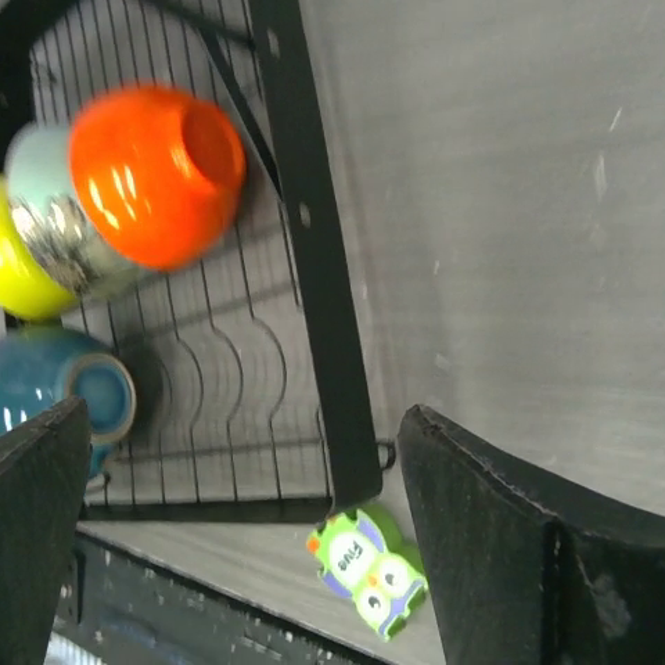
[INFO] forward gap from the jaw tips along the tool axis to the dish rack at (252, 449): 12 cm
